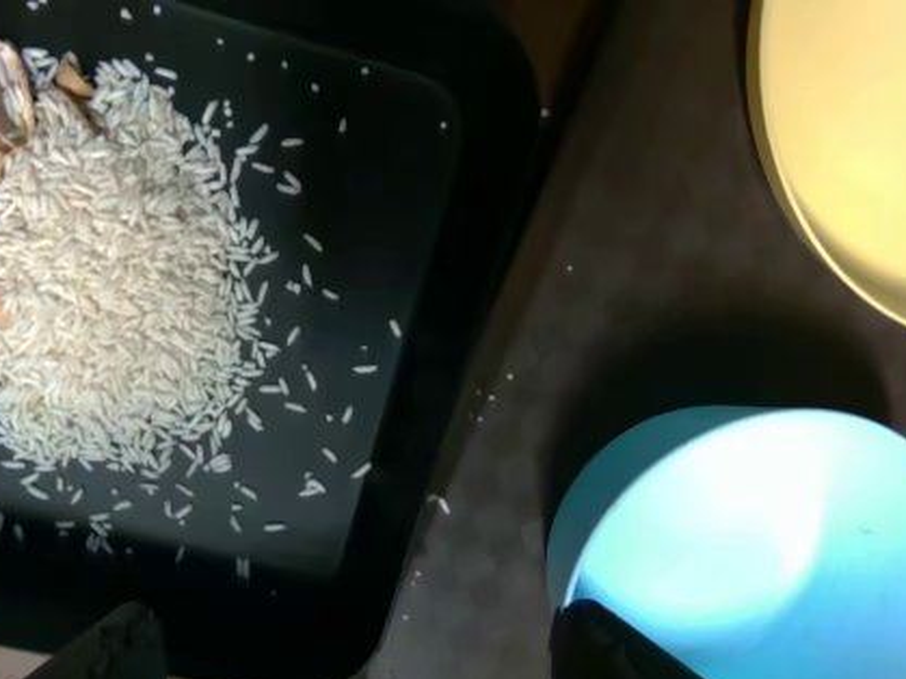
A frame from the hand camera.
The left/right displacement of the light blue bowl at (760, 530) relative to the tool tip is 140 millimeters right.
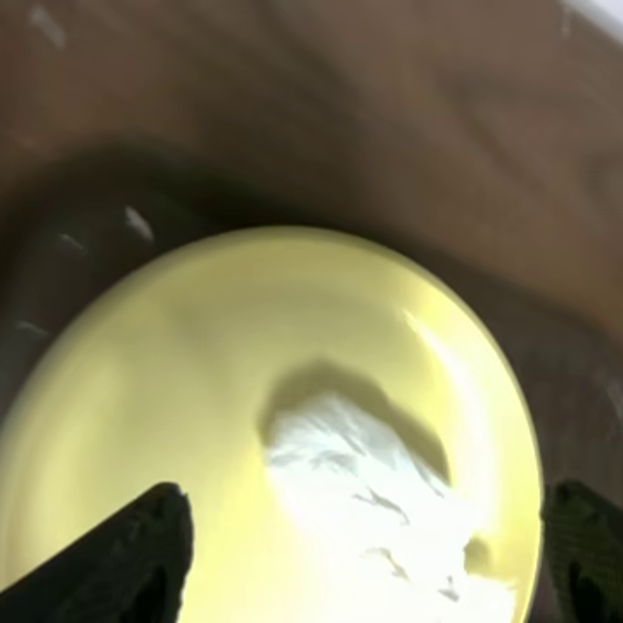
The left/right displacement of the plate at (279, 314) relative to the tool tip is 29 millimeters left.
